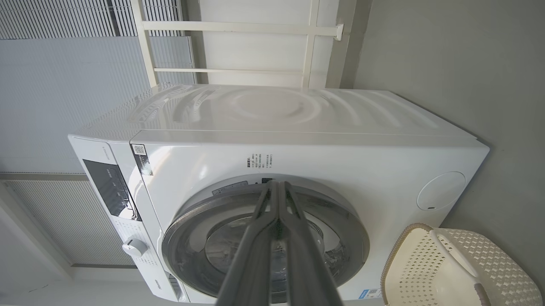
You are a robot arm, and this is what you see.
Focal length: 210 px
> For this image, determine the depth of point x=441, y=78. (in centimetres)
48.4 cm.
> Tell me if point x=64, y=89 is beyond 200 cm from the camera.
No.
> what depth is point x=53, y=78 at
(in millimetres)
1031 mm.
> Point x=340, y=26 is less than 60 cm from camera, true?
No.
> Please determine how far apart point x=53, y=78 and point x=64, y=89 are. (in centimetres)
7.4 cm.
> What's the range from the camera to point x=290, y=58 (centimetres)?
100.1 cm.
